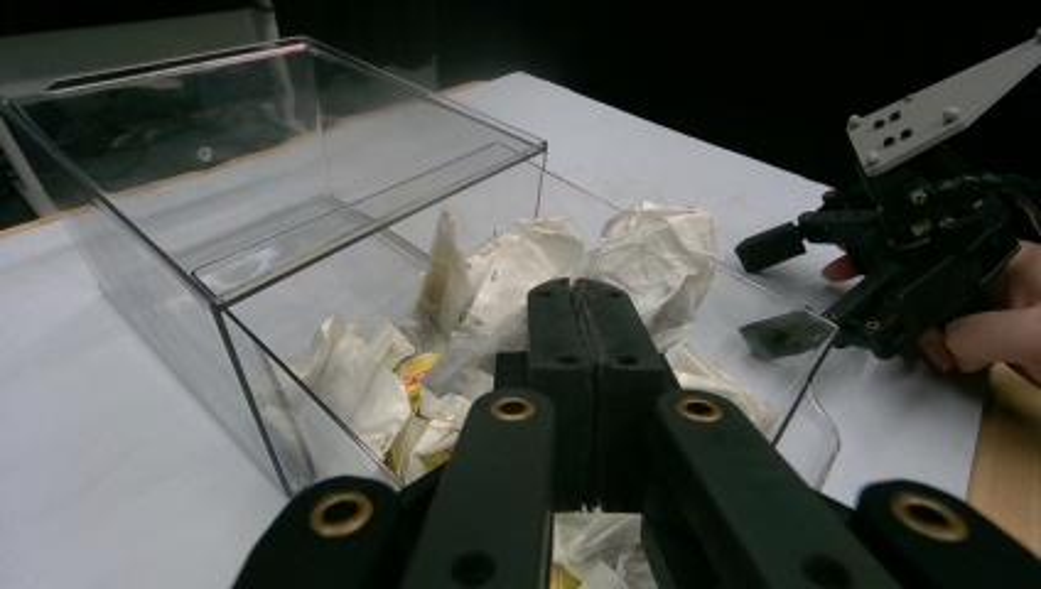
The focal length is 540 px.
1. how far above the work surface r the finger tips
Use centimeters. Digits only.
13.8
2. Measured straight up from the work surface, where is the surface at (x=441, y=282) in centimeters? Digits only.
6.6
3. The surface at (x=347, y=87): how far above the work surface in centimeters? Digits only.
9.4
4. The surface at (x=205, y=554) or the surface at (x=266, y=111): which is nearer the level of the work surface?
surface at (x=205, y=554)
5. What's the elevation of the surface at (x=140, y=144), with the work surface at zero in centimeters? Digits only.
7.6
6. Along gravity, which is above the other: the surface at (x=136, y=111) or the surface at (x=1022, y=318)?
surface at (x=136, y=111)
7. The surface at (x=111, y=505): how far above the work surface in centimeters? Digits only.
0.0
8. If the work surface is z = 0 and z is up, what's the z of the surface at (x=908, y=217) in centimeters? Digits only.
9.3
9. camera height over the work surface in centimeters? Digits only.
21.8
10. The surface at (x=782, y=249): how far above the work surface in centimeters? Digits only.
2.5
